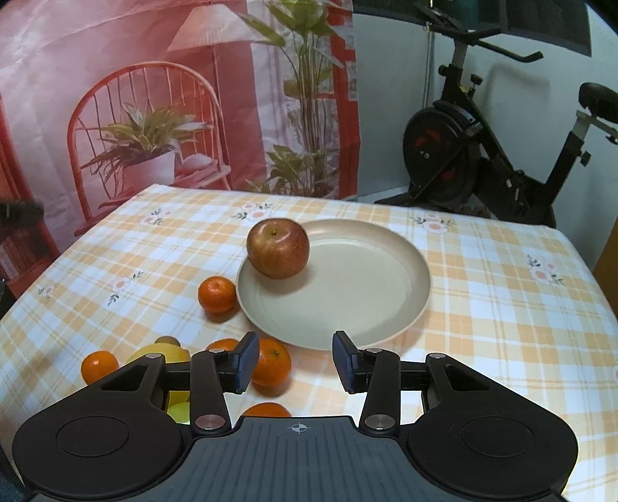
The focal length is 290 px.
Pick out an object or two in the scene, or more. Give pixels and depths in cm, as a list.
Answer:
- pink printed backdrop (162, 77): 52.2 cm
- black exercise bike (483, 155): 95.9 cm
- desk (502, 278): 28.4 cm
- white wall (386, 116): 126.7 cm

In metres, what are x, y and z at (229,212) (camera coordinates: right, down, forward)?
(-0.111, -0.095, 0.462)

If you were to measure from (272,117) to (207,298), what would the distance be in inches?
26.62

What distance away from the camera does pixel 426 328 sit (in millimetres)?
248

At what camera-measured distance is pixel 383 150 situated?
1382mm

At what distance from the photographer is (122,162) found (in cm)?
57.9

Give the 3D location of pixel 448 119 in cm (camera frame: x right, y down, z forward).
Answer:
(64.0, -63.6, 96.9)

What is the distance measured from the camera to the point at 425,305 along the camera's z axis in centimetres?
23.4

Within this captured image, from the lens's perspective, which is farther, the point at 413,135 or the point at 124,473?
the point at 413,135

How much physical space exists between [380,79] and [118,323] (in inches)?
56.81

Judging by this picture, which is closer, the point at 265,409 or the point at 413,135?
the point at 265,409

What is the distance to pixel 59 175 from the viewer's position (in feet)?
1.598

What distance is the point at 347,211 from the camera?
17.14 inches

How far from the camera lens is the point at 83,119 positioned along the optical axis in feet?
1.508

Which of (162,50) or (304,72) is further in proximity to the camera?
(304,72)

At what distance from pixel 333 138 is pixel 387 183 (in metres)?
0.735

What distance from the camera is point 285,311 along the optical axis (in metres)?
0.281

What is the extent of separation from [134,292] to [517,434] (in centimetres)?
38.3
